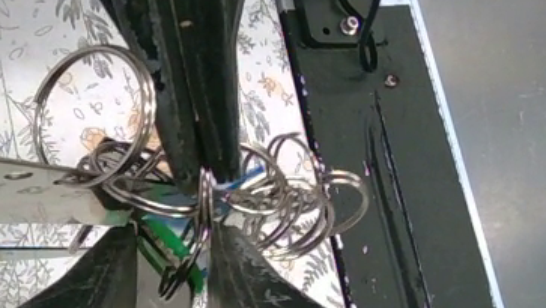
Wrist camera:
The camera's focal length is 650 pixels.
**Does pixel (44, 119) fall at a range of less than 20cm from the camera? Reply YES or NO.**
NO.

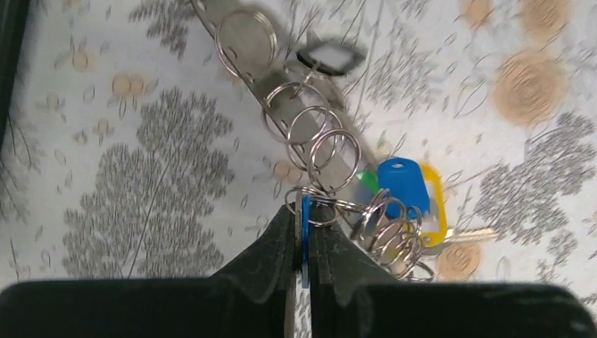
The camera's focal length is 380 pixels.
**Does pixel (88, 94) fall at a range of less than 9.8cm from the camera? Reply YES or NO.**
NO.

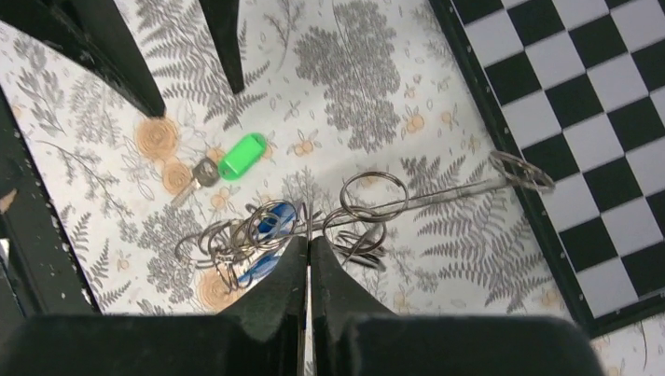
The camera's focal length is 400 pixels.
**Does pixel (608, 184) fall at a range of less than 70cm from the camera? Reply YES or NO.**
YES.

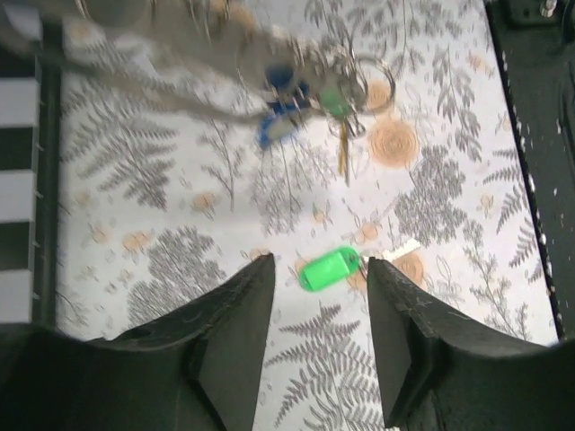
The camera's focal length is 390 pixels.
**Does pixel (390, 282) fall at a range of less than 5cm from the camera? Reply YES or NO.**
NO.

